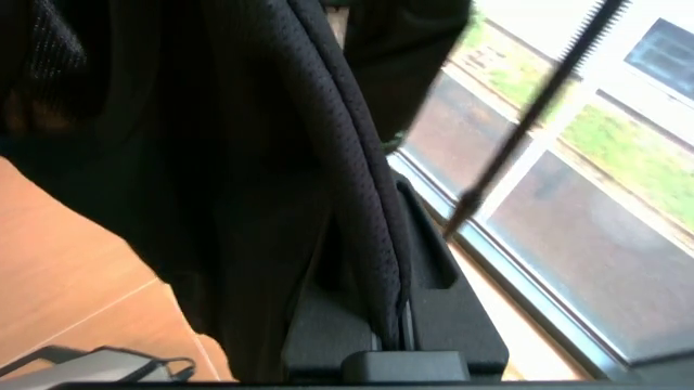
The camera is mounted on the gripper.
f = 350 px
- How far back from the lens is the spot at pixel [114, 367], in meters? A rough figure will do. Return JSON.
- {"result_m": 0.78}
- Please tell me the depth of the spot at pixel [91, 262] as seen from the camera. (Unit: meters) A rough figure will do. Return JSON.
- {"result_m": 1.08}
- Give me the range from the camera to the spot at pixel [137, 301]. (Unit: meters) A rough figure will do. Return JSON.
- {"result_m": 1.05}
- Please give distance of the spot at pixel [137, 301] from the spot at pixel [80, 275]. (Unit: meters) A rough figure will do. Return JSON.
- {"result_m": 0.19}
